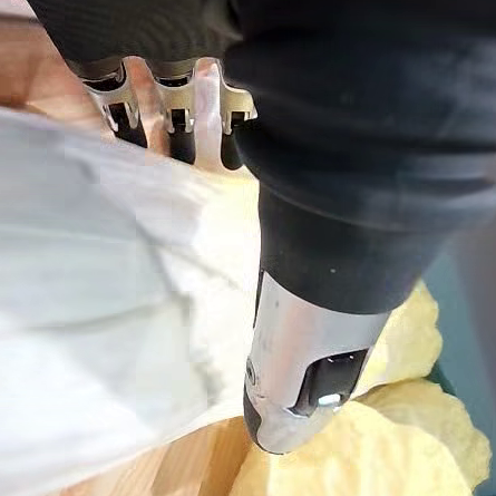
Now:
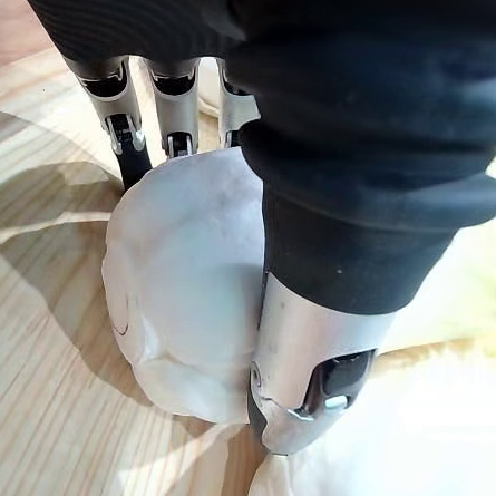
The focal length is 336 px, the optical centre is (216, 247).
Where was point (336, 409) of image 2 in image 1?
on the gripper
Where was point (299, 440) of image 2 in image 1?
on the gripper
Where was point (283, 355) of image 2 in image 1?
on the gripper
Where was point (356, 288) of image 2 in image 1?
on the gripper
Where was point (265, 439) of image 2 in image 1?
on the gripper
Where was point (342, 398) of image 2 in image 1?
on the gripper
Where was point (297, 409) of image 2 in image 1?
on the gripper
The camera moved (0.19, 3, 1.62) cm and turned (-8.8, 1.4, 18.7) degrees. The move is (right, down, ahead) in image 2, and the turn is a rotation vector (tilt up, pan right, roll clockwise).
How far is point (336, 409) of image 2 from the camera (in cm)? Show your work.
Same point in image 1: it moves with the camera, so can't triangulate
Estimated depth: about 7.2 cm
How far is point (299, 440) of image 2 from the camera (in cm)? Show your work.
Same point in image 1: it moves with the camera, so can't triangulate
Estimated depth: about 8.2 cm
